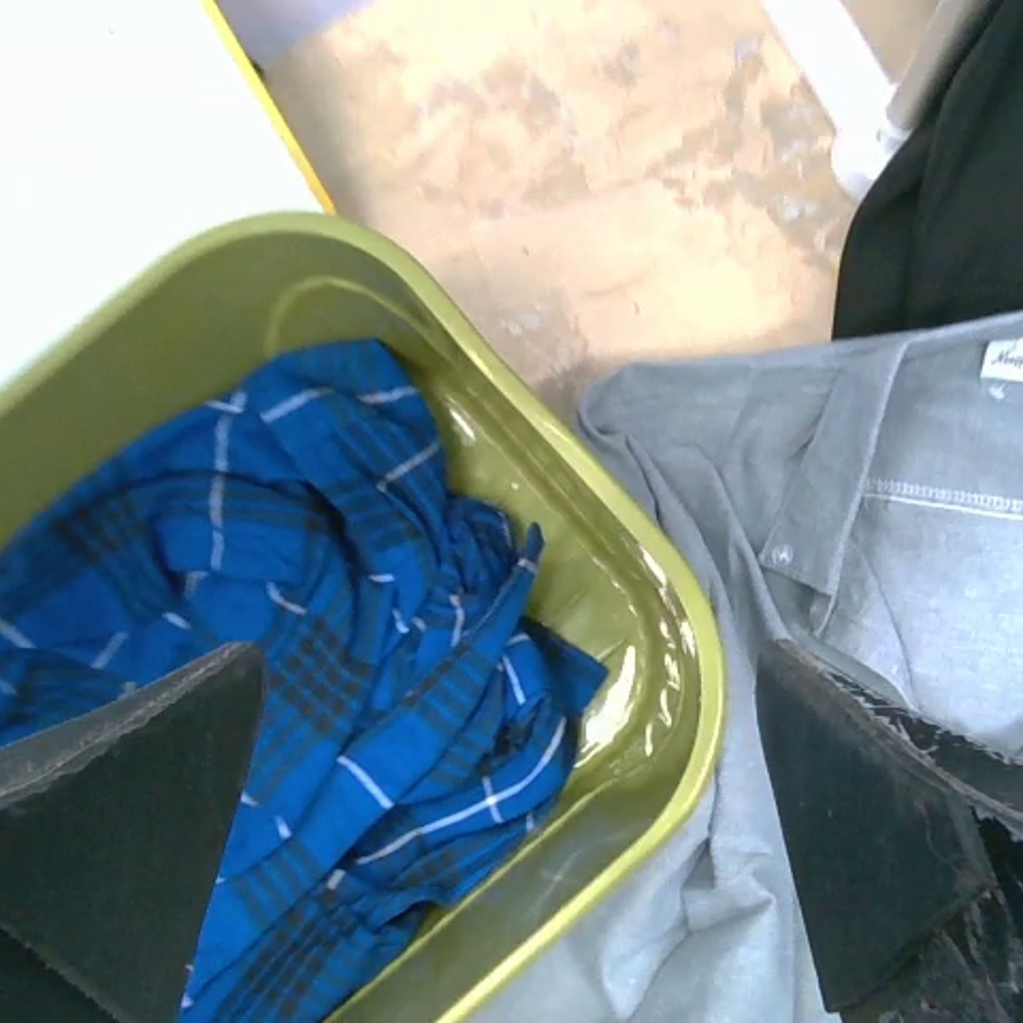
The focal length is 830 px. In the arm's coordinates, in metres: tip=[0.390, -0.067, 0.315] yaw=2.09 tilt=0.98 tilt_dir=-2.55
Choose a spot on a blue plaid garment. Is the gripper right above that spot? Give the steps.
Blue plaid garment: pixel (284, 521)
Going straight down, the gripper lands at: (588, 646)
Offset right in the picture: about -0.136 m
Offset up in the picture: about 0.056 m
Picture right, in the arm's axes = (cos(yaw), sin(yaw)) = (cos(2.09), sin(2.09)) = (-0.496, 0.868)
Picture up, in the arm's axes = (-sin(yaw), cos(yaw)) = (-0.868, -0.496)
Move = offset right * picture right + offset up * picture up = -0.136 * (-0.496, 0.868) + 0.056 * (-0.868, -0.496) = (0.019, -0.146) m
New position = tip + move = (0.390, -0.067) + (0.019, -0.146) = (0.409, -0.213) m
Length of the move = sqrt(0.019^2 + (-0.146)^2) = 0.147 m
Lined up (within 0.02 m)? 0.147 >= 0.02, so no
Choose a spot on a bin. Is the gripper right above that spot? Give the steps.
Bin: pixel (256, 288)
Going straight down, the gripper lands at: (588, 646)
Offset right in the picture: about -0.129 m
Offset up in the picture: about 0.143 m
Picture right, in the arm's axes = (cos(yaw), sin(yaw)) = (cos(2.09), sin(2.09)) = (-0.496, 0.868)
Picture up, in the arm's axes = (-sin(yaw), cos(yaw)) = (-0.868, -0.496)
Move = offset right * picture right + offset up * picture up = -0.129 * (-0.496, 0.868) + 0.143 * (-0.868, -0.496) = (-0.060, -0.183) m
New position = tip + move = (0.390, -0.067) + (-0.060, -0.183) = (0.330, -0.250) m
Length of the move = sqrt((-0.060)^2 + (-0.183)^2) = 0.193 m
Lined up (within 0.02 m)? 0.193 >= 0.02, so no
